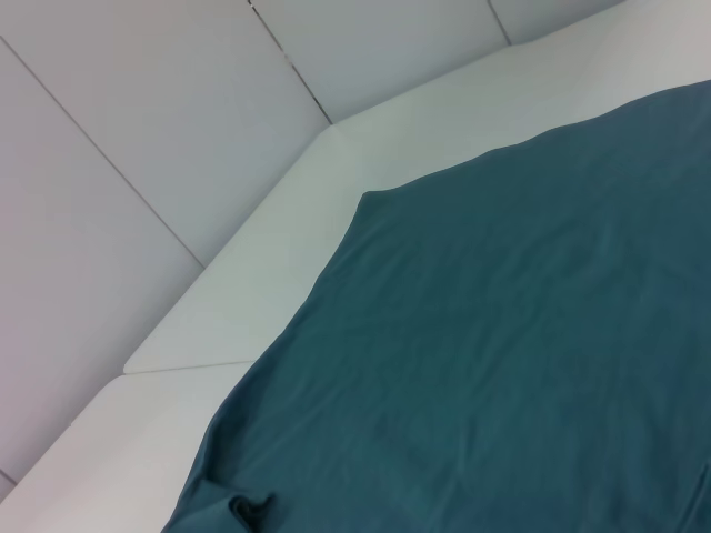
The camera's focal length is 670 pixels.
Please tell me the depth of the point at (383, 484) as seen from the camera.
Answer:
~42.8 cm
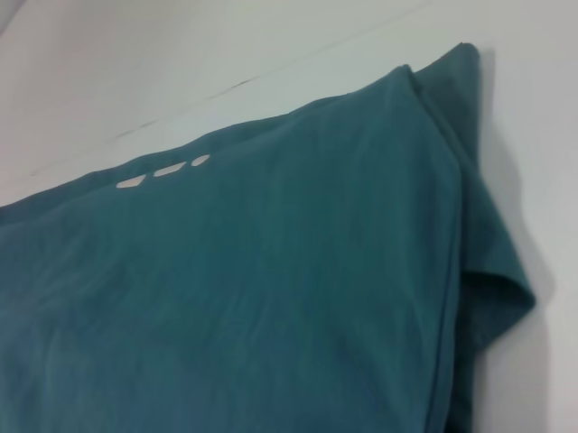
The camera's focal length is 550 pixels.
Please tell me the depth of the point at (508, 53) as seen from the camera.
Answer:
~31.6 cm
